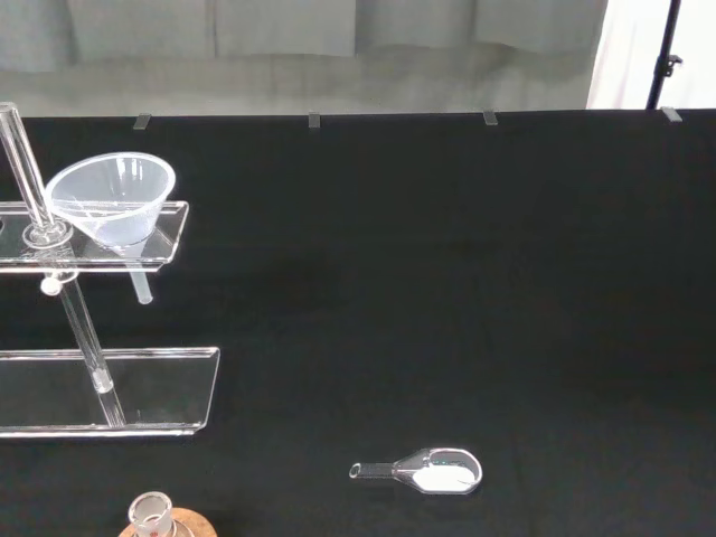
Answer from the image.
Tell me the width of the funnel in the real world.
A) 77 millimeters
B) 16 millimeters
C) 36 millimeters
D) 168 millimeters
A) 77 millimeters
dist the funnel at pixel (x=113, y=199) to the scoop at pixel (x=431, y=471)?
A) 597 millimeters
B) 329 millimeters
B) 329 millimeters
